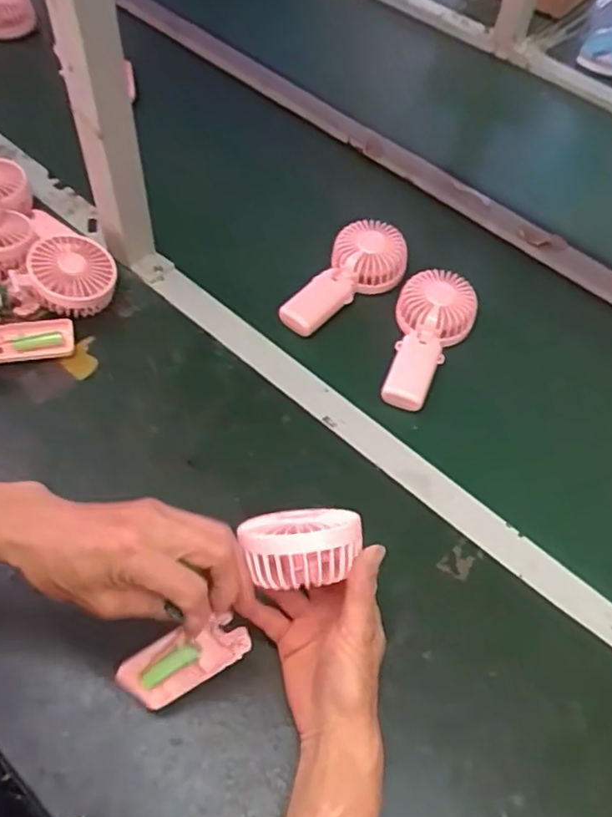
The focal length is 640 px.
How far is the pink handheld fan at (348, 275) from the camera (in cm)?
74.7
